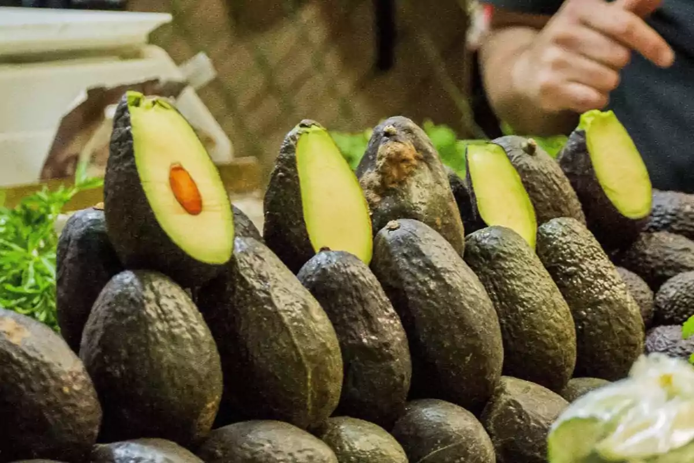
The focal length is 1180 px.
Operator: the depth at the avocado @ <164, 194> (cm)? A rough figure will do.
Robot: 61 cm
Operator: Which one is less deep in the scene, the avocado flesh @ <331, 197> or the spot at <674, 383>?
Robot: the spot at <674, 383>
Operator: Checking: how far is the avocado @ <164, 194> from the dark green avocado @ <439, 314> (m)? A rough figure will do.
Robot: 0.17 m
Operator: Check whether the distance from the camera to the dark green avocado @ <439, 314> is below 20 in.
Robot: no
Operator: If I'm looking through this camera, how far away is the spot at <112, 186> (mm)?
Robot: 615 mm
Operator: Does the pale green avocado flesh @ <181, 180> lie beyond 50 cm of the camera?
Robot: yes
